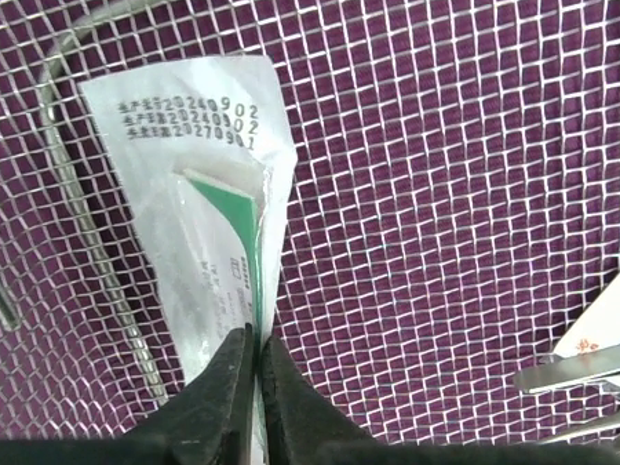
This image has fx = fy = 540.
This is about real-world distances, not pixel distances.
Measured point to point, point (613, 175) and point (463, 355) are 7 centimetres apart.
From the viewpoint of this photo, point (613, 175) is 15 centimetres away.
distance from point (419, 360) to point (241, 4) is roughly 12 centimetres
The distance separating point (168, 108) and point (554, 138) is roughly 10 centimetres.
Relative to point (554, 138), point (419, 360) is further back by 3 centimetres.
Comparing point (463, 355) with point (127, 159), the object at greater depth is point (463, 355).
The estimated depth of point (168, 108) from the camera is 13 centimetres.
